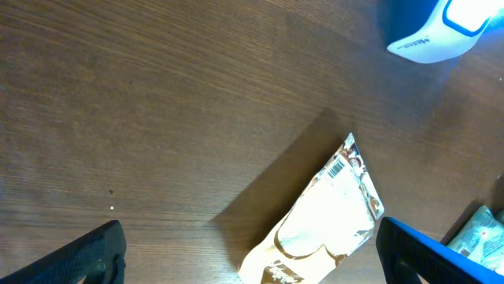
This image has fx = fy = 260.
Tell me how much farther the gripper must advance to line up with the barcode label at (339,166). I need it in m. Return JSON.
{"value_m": 0.205}

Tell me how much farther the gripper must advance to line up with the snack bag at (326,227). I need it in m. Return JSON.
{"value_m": 0.171}

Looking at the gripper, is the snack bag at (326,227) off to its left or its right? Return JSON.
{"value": "right"}

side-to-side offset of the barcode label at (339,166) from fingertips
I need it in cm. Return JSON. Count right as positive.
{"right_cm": 10.9}

